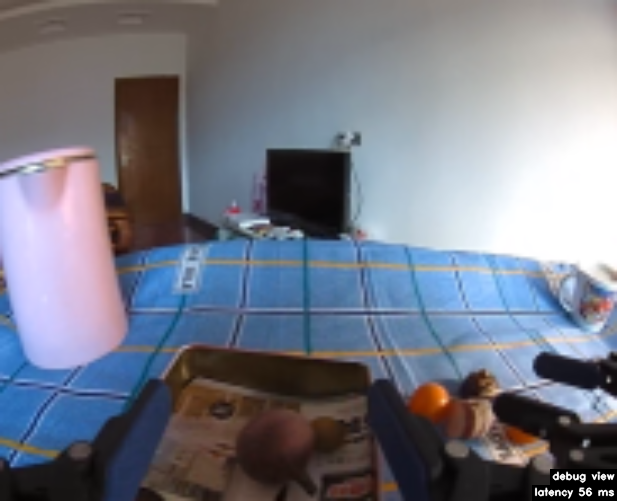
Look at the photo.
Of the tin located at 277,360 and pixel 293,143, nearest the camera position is the tin located at 277,360.
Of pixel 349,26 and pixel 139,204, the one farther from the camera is pixel 139,204.
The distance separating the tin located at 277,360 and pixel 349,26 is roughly 2.0 meters.
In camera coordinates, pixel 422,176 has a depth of 1.5 meters.
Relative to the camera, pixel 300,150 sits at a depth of 1.9 meters.
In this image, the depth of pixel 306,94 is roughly 2.1 meters.
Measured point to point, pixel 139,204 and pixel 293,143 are 2.7 meters apart.
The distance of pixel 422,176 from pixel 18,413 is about 1.6 meters.
